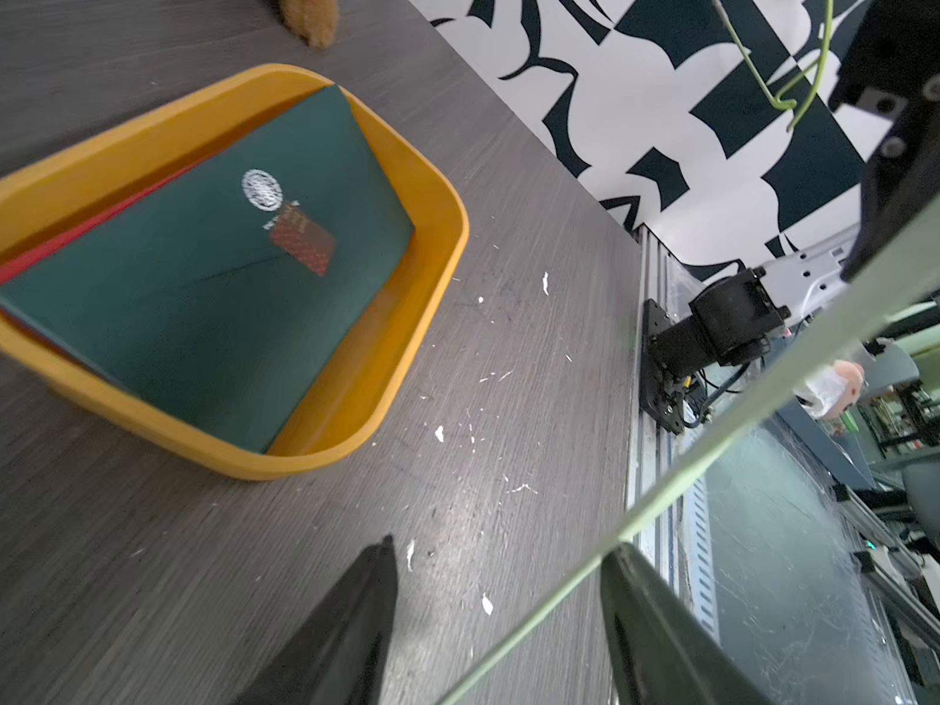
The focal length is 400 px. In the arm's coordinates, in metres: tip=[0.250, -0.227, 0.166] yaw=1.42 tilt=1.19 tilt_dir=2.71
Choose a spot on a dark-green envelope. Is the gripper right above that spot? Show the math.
Dark-green envelope: at (188, 297)
Where the gripper would land: (315, 616)
Error right in the picture: about -0.096 m
Error up in the picture: about 0.104 m
Picture right, in the arm's axes = (cos(yaw), sin(yaw)) = (cos(1.42), sin(1.42)) = (0.150, 0.989)
Picture up, in the arm's axes = (-sin(yaw), cos(yaw)) = (-0.989, 0.150)
Move = error right * picture right + error up * picture up = -0.096 * (0.150, 0.989) + 0.104 * (-0.989, 0.150) = (-0.117, -0.079) m
Target = tip + move = (0.250, -0.227) + (-0.117, -0.079) = (0.133, -0.306) m
Length of the move = sqrt((-0.117)^2 + (-0.079)^2) = 0.141 m
Lined up (within 0.02 m)? 0.141 >= 0.02, so no
